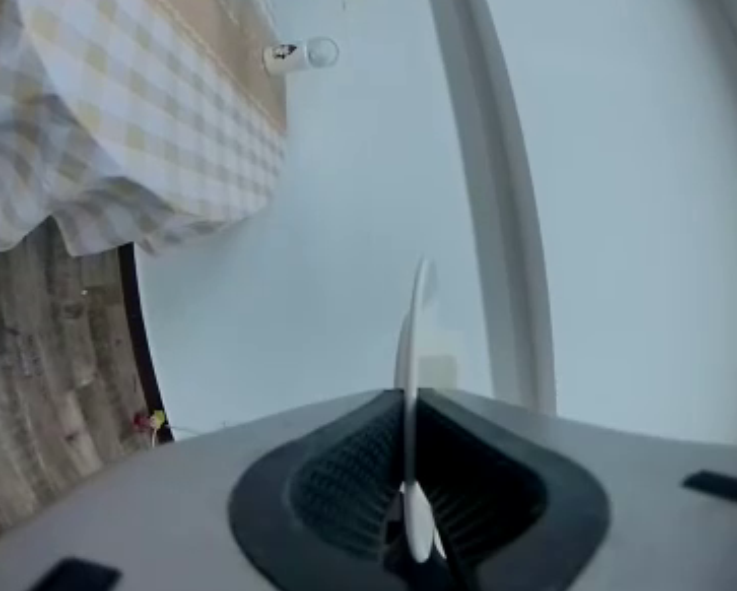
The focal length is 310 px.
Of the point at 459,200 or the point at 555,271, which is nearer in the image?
the point at 555,271

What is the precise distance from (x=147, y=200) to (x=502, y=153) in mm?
991

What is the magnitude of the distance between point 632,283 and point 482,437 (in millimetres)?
1090

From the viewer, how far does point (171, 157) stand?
1.187ft

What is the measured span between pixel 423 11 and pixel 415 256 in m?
0.944

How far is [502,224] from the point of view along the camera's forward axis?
928 mm

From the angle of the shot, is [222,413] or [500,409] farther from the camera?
[222,413]

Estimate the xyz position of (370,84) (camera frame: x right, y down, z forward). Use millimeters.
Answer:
(-7, -713, 886)

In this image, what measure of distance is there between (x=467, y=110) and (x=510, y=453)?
1091 mm

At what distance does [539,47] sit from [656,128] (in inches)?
21.31

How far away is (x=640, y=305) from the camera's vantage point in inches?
31.55

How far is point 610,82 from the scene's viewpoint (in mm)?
697

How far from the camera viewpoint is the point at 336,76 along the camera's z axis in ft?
2.911

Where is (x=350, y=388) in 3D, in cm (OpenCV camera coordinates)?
(-6.2, 31.0, 102.8)

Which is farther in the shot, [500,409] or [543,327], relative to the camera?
[543,327]

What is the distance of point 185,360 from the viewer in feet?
3.460

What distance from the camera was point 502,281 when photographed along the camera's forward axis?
3.134ft

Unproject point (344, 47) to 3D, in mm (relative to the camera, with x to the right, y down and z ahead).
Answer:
(-110, -868, 869)

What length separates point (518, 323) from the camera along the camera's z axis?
0.977 m

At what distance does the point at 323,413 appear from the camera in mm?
96

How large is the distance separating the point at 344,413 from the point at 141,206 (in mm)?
418
